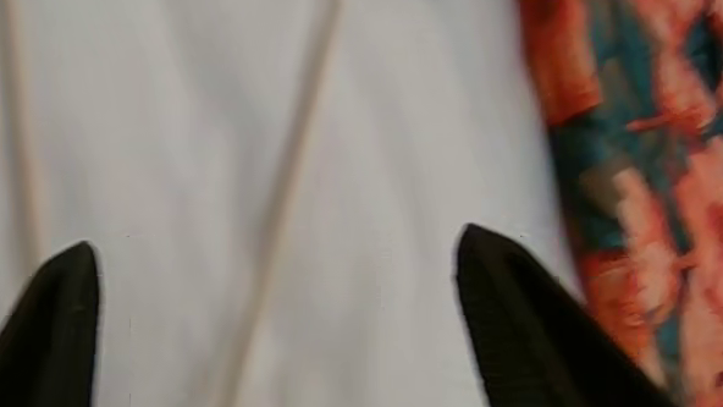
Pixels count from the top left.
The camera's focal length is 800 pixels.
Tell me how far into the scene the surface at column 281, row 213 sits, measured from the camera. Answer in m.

about 0.227 meters

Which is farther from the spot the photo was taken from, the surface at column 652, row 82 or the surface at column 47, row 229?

the surface at column 652, row 82

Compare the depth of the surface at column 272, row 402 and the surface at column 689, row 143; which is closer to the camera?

the surface at column 272, row 402

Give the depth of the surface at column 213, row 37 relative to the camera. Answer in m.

about 0.228 meters

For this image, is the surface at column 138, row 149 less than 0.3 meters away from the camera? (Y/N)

Y

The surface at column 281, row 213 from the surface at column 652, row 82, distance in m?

about 0.264 meters

